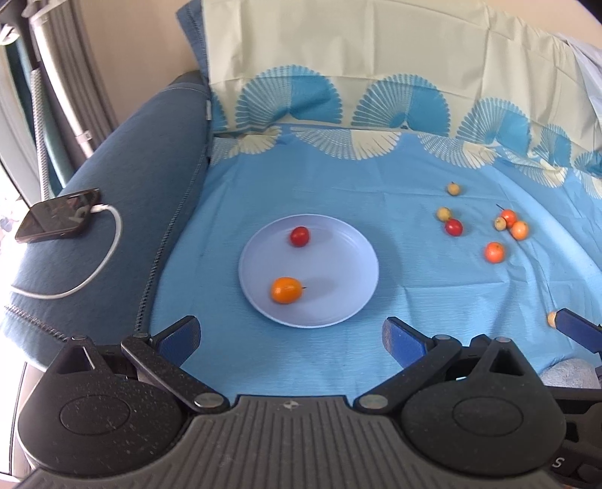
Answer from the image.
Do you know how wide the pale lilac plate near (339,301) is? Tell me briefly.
198 mm wide.
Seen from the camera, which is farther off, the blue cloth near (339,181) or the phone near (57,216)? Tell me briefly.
It's the blue cloth.
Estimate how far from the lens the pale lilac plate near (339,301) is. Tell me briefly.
I'd estimate 374 mm.
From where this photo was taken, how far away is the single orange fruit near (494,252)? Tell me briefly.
Approximately 387 mm.
